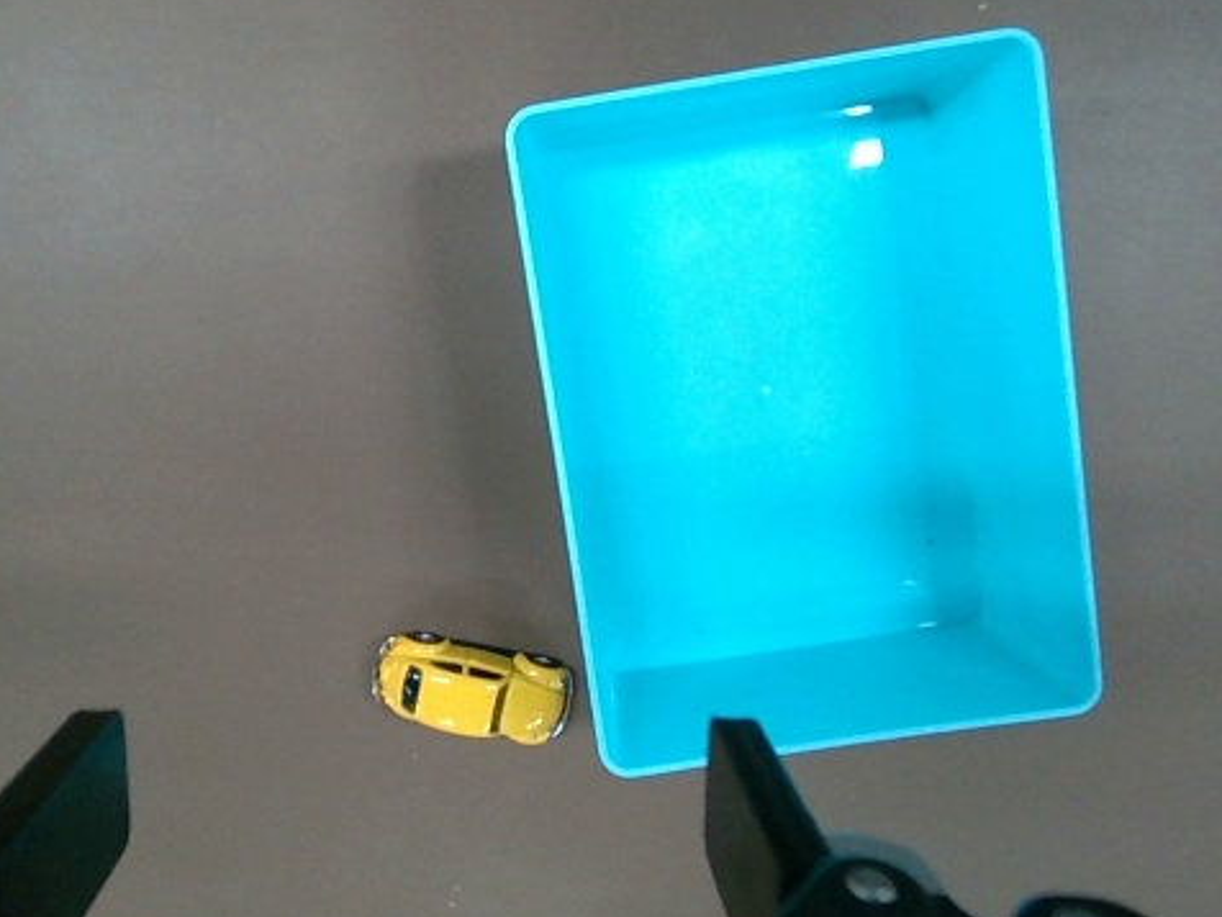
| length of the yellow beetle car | 0.112 meters |
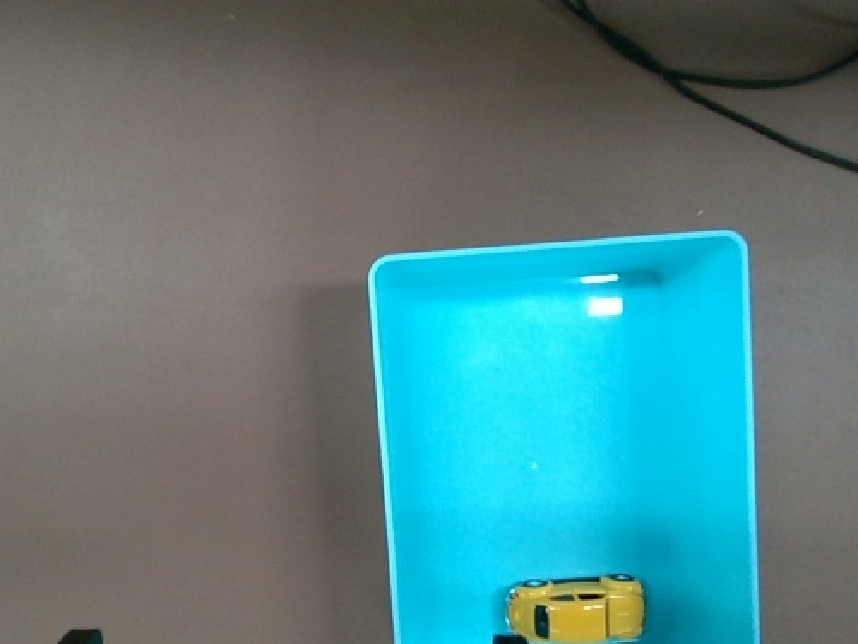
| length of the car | 0.106 meters |
